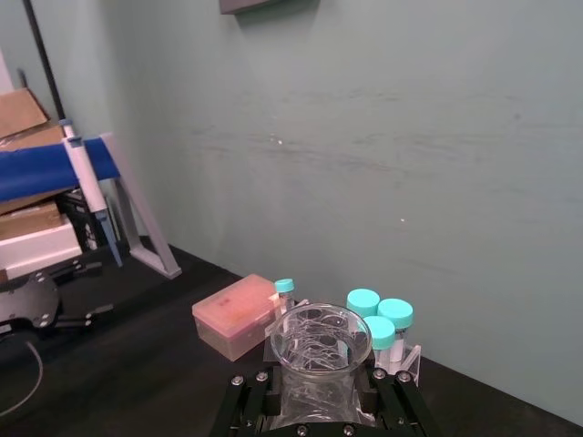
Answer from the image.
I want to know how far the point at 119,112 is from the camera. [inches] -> about 53.3 in
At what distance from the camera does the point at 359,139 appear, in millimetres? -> about 726 mm
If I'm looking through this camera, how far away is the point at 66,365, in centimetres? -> about 49.5 cm
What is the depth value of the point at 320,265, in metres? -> about 0.927 m
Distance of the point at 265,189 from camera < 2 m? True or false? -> true
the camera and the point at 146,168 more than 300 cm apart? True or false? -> false
